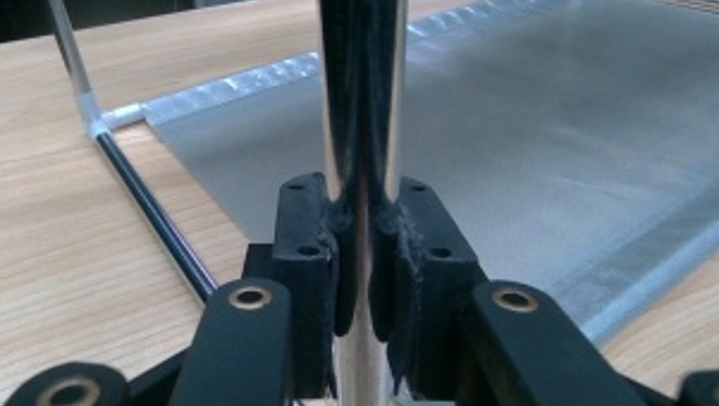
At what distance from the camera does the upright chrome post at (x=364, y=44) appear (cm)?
Roughly 7.1 centimetres from the viewpoint.
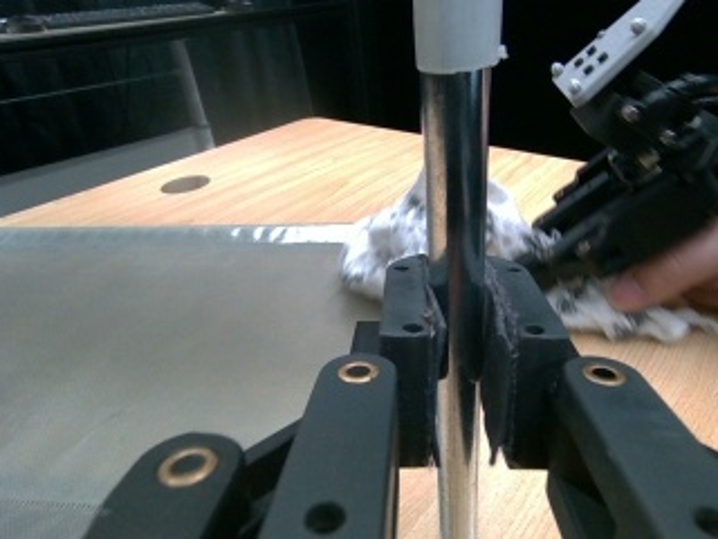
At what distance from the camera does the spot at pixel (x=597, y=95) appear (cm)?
Roughly 20.4 centimetres from the viewpoint.
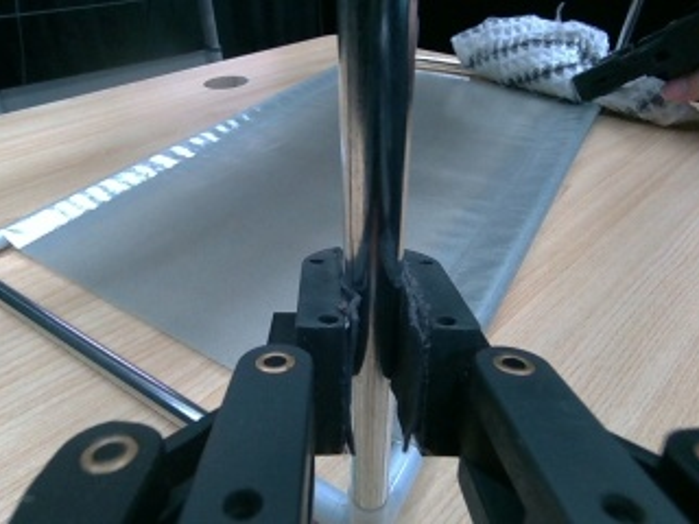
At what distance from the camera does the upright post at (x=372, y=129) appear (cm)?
Roughly 7.1 centimetres from the viewpoint.
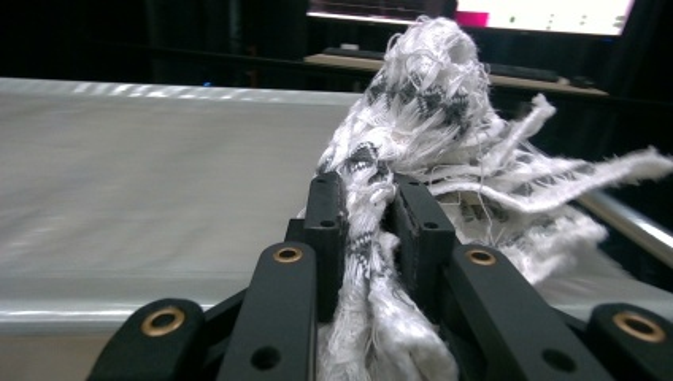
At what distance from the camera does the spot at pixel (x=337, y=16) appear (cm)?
Roughly 146.8 centimetres from the viewpoint.
